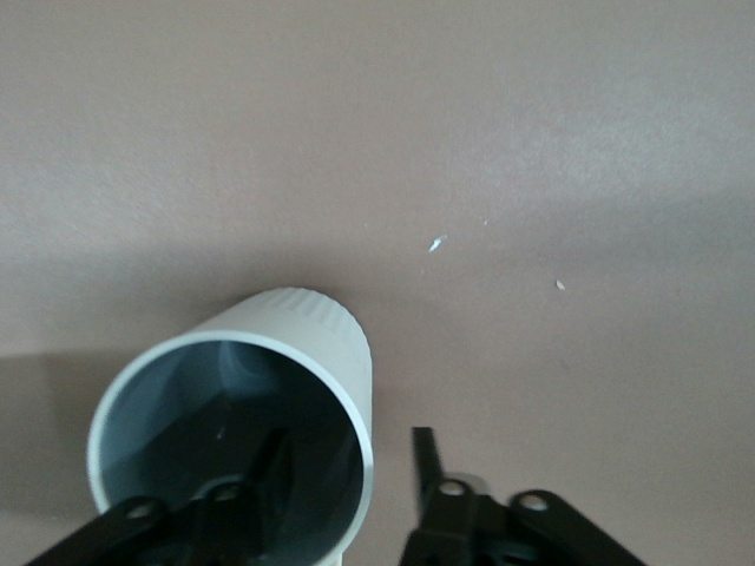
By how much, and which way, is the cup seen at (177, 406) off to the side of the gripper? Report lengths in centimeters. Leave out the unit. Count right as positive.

-6.6

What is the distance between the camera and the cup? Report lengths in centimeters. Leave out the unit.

17.2

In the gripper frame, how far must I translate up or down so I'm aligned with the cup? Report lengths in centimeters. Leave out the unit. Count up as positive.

1.3

